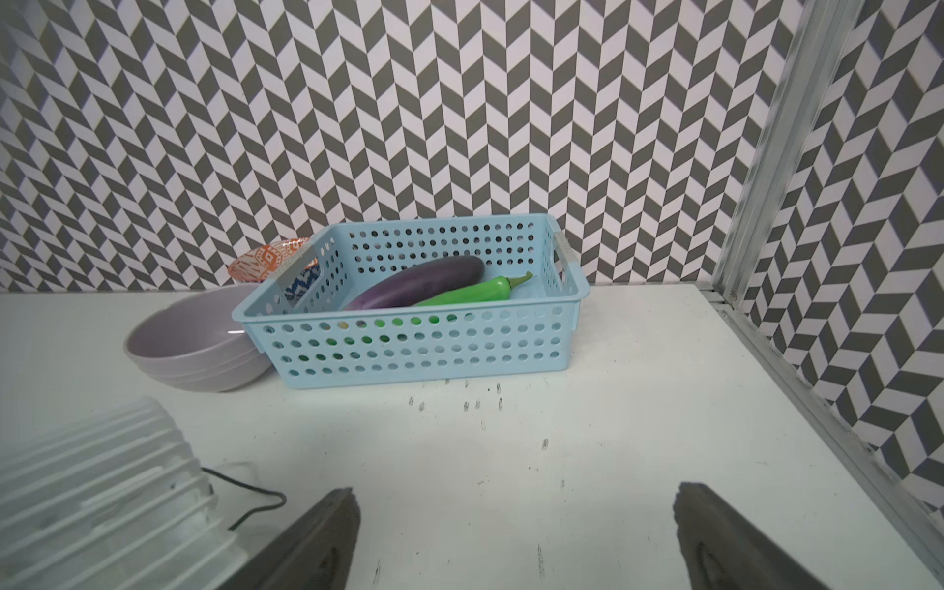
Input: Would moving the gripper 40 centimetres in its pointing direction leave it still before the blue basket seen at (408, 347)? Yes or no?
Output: No.
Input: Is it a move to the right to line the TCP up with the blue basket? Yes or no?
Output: No.
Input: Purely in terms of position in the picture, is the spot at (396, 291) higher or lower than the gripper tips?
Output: Higher.
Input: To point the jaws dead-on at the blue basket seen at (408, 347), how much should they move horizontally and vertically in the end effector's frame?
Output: Left 7.4 centimetres; down 7.3 centimetres.
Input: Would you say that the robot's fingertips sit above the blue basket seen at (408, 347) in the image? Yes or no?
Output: No.
